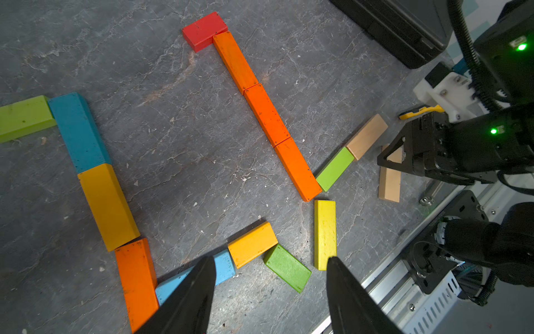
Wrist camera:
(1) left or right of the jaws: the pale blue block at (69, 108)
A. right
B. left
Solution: B. left
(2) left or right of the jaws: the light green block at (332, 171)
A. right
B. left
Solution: A. right
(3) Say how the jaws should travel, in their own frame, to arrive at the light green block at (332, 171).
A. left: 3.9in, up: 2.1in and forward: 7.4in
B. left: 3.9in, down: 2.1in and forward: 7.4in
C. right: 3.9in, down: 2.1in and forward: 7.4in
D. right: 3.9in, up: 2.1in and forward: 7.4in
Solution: C. right: 3.9in, down: 2.1in and forward: 7.4in
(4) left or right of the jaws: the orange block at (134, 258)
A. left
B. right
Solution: A. left
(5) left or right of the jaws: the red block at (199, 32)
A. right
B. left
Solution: B. left
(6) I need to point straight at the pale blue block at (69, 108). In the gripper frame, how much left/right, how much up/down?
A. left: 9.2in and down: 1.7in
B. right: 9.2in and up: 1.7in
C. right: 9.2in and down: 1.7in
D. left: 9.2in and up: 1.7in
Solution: D. left: 9.2in and up: 1.7in
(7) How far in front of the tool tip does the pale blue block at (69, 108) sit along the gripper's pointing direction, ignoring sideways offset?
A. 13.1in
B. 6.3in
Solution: B. 6.3in
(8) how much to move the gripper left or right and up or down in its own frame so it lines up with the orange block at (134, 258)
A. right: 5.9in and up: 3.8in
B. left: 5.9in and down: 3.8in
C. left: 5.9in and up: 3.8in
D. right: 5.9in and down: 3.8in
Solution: B. left: 5.9in and down: 3.8in
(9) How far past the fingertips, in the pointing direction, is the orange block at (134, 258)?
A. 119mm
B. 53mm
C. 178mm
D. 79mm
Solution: D. 79mm
